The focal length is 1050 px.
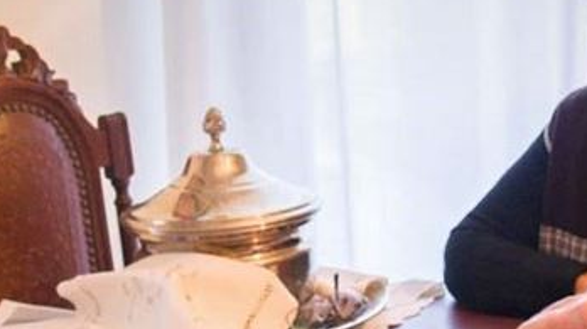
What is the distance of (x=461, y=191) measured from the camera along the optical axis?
9.00ft

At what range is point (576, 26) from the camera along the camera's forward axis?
8.95 ft

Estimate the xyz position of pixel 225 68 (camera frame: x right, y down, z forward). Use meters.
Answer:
(-0.17, -0.23, 2.56)

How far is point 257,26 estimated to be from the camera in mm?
2525

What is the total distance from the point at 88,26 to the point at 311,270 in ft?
3.43

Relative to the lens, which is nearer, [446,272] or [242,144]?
[446,272]

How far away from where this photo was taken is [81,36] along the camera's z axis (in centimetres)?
241

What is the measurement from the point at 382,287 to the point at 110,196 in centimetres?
94

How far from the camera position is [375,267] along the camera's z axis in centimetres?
276

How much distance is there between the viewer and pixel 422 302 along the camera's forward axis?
172 cm

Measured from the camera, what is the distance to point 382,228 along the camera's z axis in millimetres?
2753

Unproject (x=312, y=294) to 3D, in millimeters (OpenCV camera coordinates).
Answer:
(30, 199, 1598)

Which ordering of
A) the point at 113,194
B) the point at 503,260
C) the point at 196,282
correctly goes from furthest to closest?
the point at 113,194 → the point at 503,260 → the point at 196,282

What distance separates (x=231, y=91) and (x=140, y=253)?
2.20ft

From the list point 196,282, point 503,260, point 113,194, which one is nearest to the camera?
point 196,282

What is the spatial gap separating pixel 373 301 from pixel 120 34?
3.65 ft

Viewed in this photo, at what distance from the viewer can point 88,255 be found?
211 cm

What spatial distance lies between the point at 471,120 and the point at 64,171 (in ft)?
3.66

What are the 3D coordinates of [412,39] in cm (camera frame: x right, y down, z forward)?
(30, -31, 267)

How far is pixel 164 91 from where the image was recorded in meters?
2.53

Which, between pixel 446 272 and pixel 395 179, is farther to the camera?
pixel 395 179

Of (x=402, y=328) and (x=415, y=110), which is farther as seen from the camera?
(x=415, y=110)

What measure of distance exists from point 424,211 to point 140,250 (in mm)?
955
